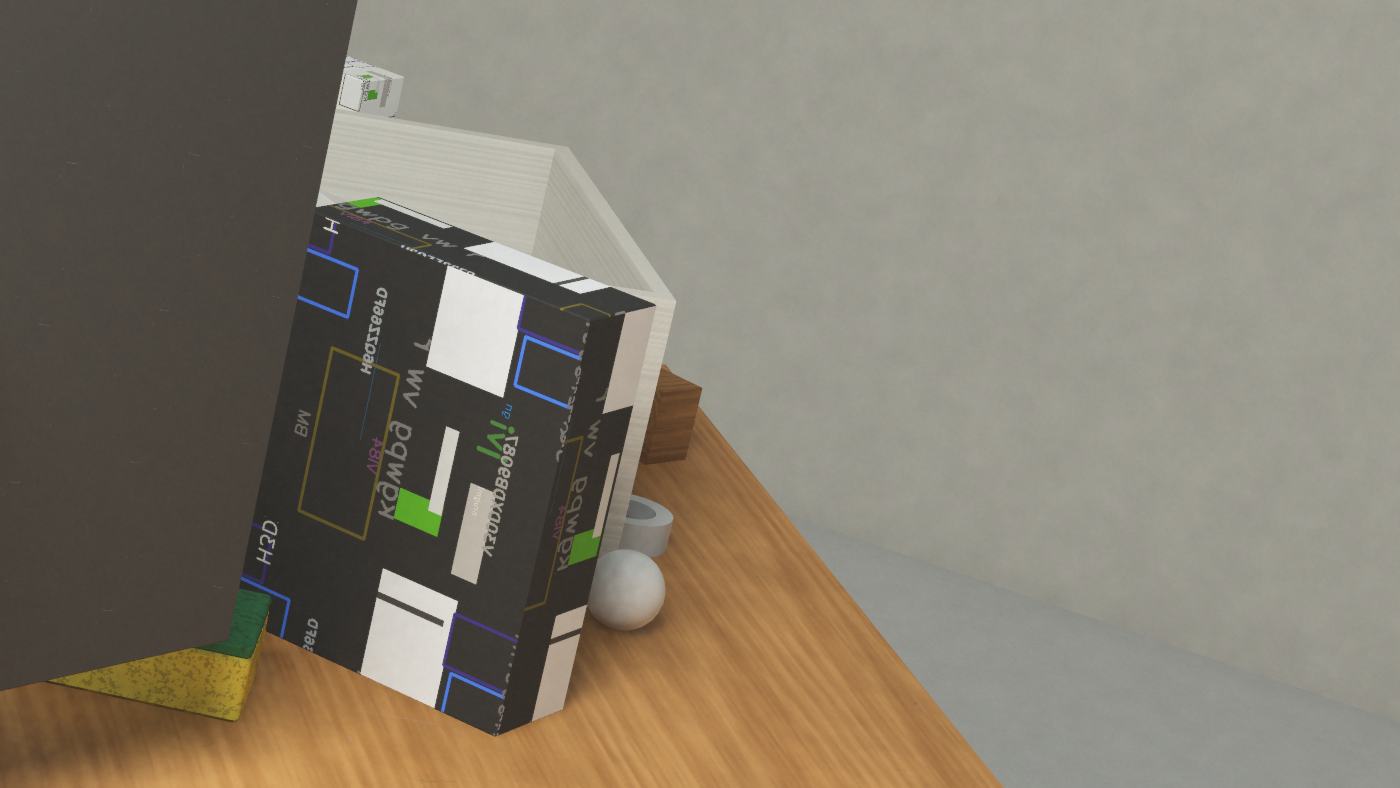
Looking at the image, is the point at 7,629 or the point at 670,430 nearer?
the point at 7,629

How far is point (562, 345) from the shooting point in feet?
5.514

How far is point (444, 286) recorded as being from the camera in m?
1.709

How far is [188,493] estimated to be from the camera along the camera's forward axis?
152.4 centimetres

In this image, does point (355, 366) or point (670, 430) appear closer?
point (355, 366)

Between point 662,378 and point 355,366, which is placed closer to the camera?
point 355,366

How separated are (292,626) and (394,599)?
65 mm

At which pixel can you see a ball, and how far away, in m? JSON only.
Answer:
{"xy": [626, 590], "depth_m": 1.882}

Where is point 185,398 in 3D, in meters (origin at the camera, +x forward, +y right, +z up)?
(1.501, -0.214, -0.002)

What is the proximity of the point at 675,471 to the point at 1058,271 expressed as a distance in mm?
2618

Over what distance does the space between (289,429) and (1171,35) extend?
3013mm

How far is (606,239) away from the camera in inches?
79.49

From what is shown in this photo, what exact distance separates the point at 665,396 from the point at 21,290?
80.9 cm

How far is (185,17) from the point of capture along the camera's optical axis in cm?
142.0

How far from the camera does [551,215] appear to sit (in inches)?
84.65

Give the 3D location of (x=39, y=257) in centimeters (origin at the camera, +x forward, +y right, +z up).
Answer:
(140.3, -25.7, 5.3)

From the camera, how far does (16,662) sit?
1476 mm

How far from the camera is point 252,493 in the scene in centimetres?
155.8
